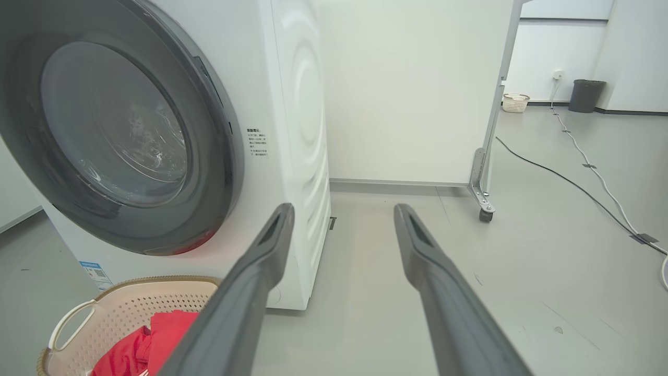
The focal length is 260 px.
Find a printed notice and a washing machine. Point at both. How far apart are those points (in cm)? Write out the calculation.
Printed notice: at (256, 134), depth: about 38.9 cm
Washing machine: at (160, 144), depth: about 45.0 cm
Offset across the image: about 18.9 cm
Depth offset = 45.0 - 38.9 = 6.1 cm
Distance = sqrt(offset across the image^2 + depth offset^2) = sqrt(18.9^2 + 6.1^2) = 19.9 cm
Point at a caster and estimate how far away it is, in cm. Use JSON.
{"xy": [486, 215], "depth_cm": 82.8}
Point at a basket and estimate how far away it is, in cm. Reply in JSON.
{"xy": [144, 296], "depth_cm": 54.5}
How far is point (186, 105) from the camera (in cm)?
35.4
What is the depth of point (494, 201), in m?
0.97
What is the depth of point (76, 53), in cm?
37.3
